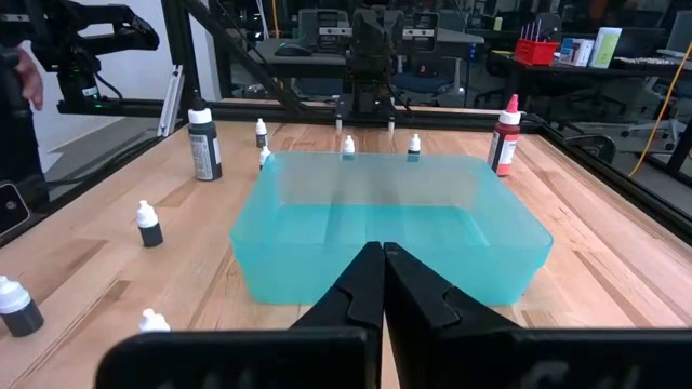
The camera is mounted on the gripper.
Question: How far are you from the bottle at pixel column 23, row 318? Measure from the fingertips. Report lengths in centimetres.
Answer: ~29.5cm

Question: How far laterally do the gripper fingers have to travel to be aligned with the white cap at pixel column 15, row 298 (centimetres)?
Answer: 24.9cm left

Question: How much more must the gripper move forward for its fingers to be level with the white cap at pixel column 15, row 298 (centimetres)?
Answer: ~10.9cm

